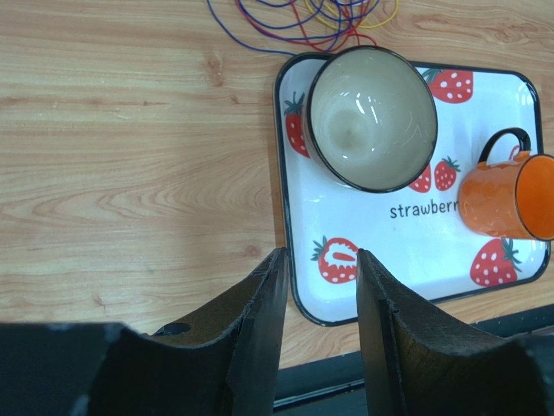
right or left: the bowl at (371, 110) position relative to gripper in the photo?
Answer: Right.
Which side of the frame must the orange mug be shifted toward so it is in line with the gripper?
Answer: Left.
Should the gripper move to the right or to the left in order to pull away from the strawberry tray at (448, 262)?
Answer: Left.
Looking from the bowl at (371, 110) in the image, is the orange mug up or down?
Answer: Down.
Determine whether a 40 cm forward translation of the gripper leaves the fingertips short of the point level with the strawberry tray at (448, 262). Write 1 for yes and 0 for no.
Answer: 0
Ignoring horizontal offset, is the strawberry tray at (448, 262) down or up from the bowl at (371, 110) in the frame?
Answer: Down.
